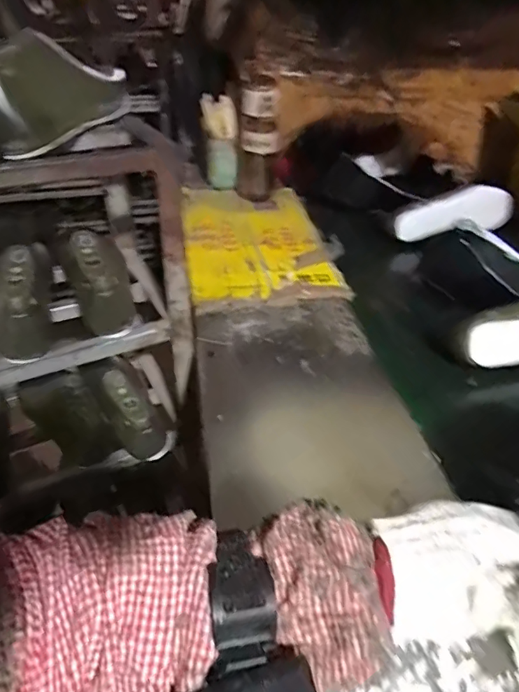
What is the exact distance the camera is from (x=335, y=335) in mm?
638

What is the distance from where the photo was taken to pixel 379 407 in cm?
61.8

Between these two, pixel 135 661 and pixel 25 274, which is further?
pixel 25 274

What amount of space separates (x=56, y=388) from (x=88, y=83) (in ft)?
1.337

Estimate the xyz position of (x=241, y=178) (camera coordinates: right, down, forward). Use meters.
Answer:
(-0.039, -0.352, 1.027)

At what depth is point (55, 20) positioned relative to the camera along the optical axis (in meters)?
1.464

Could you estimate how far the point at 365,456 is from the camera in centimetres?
62.3

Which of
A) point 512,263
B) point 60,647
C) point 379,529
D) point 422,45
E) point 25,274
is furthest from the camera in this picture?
point 422,45

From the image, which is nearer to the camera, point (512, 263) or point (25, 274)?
point (25, 274)

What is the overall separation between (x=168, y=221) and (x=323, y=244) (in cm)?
39.7

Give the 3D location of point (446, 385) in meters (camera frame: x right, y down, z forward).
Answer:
(0.227, 0.048, 0.595)

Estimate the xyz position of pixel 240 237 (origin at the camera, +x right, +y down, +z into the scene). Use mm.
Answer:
(-34, -190, 857)

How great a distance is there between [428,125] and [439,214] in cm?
23.6

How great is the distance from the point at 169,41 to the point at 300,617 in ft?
7.853

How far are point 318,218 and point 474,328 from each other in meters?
0.551

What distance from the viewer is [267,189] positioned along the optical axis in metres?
1.012

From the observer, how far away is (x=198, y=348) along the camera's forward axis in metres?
0.628

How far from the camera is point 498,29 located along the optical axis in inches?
38.32

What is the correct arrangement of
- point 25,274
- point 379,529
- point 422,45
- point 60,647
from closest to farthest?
point 60,647, point 379,529, point 25,274, point 422,45

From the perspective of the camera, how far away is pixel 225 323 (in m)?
0.644

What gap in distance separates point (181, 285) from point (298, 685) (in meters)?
0.438

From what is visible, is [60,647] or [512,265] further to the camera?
[512,265]

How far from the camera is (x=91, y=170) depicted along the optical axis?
47.9 centimetres
